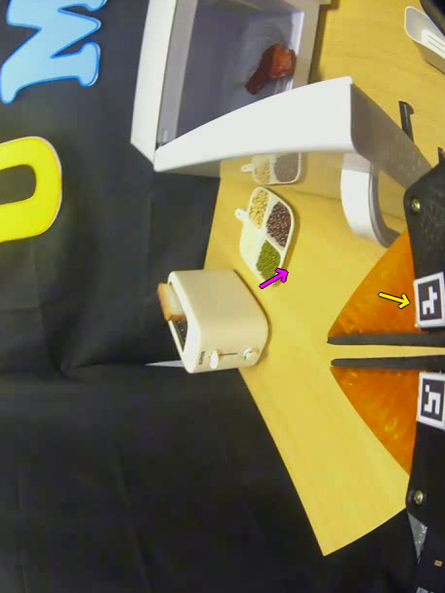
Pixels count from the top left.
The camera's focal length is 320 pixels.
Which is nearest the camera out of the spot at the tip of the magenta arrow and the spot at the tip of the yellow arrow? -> The spot at the tip of the yellow arrow sits closer.
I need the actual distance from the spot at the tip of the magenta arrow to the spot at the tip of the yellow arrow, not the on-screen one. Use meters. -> Around 0.436 m.
